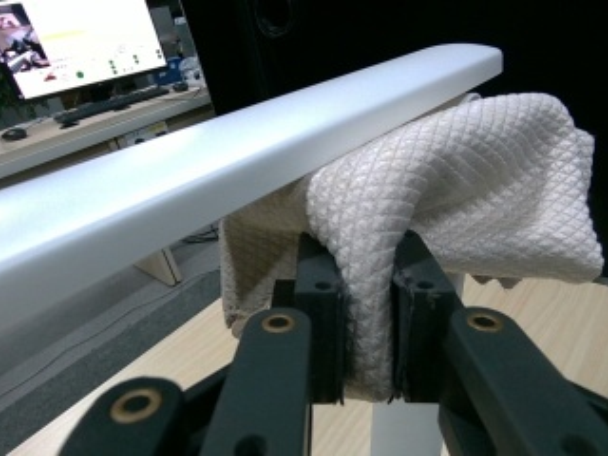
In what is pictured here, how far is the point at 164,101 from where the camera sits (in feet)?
5.529

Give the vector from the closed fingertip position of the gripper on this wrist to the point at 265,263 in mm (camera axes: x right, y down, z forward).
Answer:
(-26, 2, 4)

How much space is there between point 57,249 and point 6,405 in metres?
1.776

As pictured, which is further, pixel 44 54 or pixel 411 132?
pixel 44 54

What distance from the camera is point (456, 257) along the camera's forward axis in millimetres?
106

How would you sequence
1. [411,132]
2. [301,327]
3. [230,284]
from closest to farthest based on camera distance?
[301,327], [411,132], [230,284]

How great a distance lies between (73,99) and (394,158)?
6.820ft

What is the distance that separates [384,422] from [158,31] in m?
2.071

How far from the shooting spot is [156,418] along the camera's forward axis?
53mm

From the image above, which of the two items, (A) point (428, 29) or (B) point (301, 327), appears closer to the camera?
(B) point (301, 327)

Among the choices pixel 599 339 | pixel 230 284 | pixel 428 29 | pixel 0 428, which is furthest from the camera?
pixel 0 428

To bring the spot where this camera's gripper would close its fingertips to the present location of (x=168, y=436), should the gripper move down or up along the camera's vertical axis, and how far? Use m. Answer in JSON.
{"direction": "down", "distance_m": 0.018}

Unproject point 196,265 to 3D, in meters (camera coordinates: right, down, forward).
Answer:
(-0.510, 0.178, 1.994)

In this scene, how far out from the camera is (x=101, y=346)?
5.256 feet

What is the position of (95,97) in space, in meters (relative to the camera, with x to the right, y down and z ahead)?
(-0.920, -0.576, 1.861)

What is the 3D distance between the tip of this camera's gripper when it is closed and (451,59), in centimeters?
7.0

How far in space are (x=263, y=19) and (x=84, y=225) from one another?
4.792 ft

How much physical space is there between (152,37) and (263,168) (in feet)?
6.811

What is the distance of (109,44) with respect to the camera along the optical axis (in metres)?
1.767

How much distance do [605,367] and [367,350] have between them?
0.392 meters

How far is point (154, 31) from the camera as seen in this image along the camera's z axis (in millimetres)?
1852

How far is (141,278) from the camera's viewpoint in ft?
6.548

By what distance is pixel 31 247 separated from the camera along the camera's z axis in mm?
66

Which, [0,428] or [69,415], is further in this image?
[0,428]

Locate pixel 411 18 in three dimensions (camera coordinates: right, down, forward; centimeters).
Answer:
(27.4, -53.4, 103.4)

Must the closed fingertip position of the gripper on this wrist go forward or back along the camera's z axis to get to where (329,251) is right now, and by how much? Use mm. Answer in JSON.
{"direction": "back", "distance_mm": 27}

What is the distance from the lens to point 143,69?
187.7 centimetres
